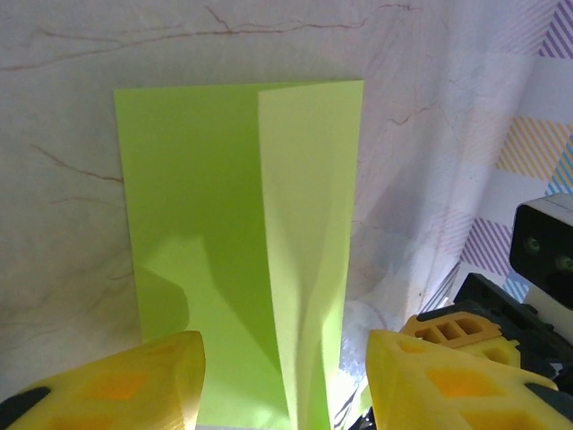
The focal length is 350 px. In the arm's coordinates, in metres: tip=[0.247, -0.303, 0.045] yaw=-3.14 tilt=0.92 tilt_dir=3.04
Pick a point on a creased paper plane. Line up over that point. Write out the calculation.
Creased paper plane: at (243, 243)
Spot straight below the gripper: (228, 314)
Gap right in the picture ≈ 0.006 m
Gap up in the picture ≈ 0.022 m
Picture right, in the arm's axes = (cos(yaw), sin(yaw)) = (cos(-3.14), sin(-3.14)) = (-1.000, -0.002)
Picture up, in the arm's axes = (-sin(yaw), cos(yaw)) = (0.002, -1.000)
Move = gap right · picture right + gap up · picture up = 0.006 · (-1.000, -0.002) + 0.022 · (0.002, -1.000) = (-0.006, -0.022) m
Goal = tip + move = (0.247, -0.303) + (-0.006, -0.022) = (0.241, -0.325) m
Distance to move = √((-0.006)² + (-0.022)²) = 0.023 m
Lined up before moving (within 0.02 m)? 0.023 ≥ 0.02, so no
